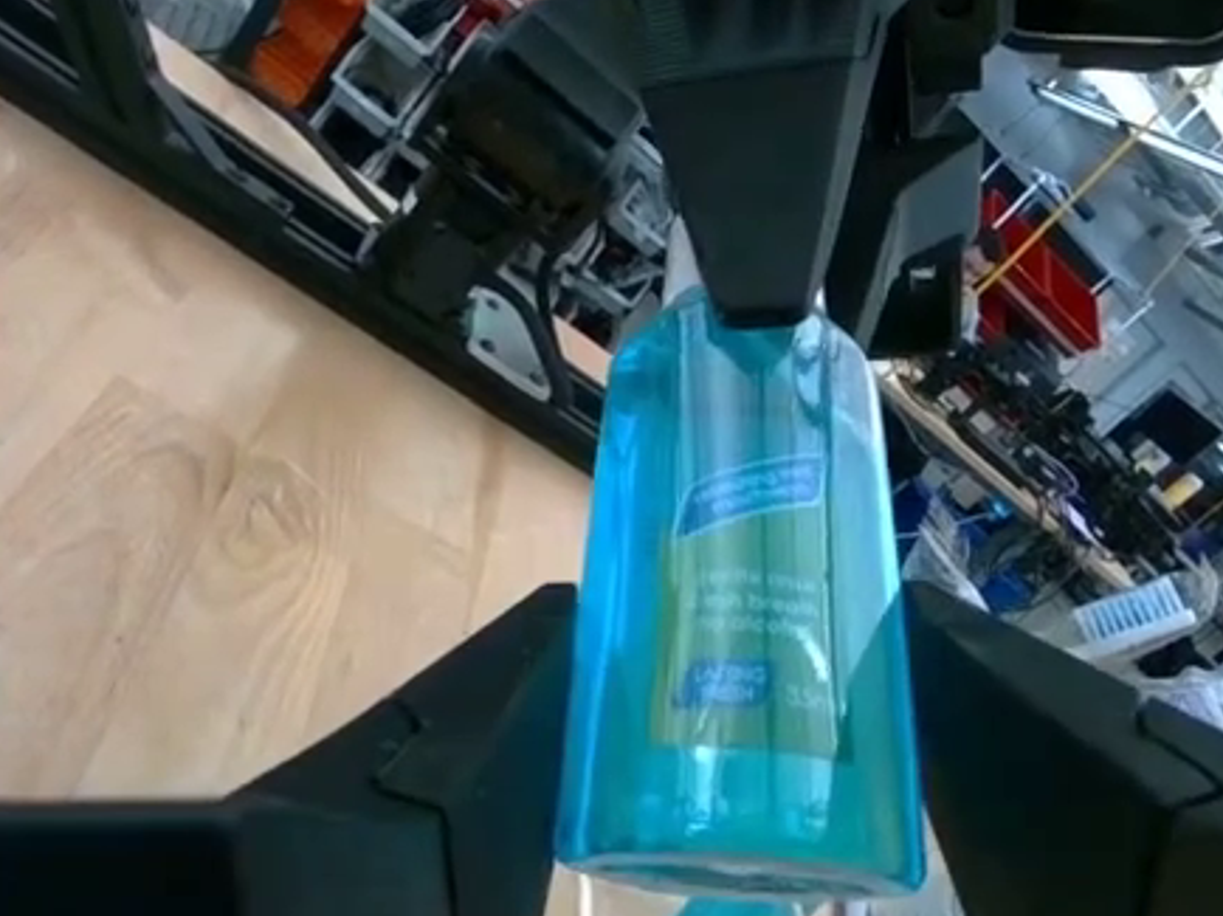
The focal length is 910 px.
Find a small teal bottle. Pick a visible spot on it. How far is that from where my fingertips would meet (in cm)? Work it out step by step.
Where the fingertips would meet: at (733, 616), depth ≈ 10.9 cm
Small teal bottle: at (736, 796), depth ≈ 8.0 cm
Ahead = object depth - fingertip depth = 8.0 - 10.9 = -2.9 cm
Right of the fingertips ≈ -0.2 cm
Down from the fingertips ≈ 1.1 cm
Distance = √(ahead² + right² + down²) = √((-2.9)² + (-0.2)² + 1.1²) = 3.1 cm
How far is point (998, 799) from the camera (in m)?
0.08
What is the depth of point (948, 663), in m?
0.09
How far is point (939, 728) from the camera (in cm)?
9.0
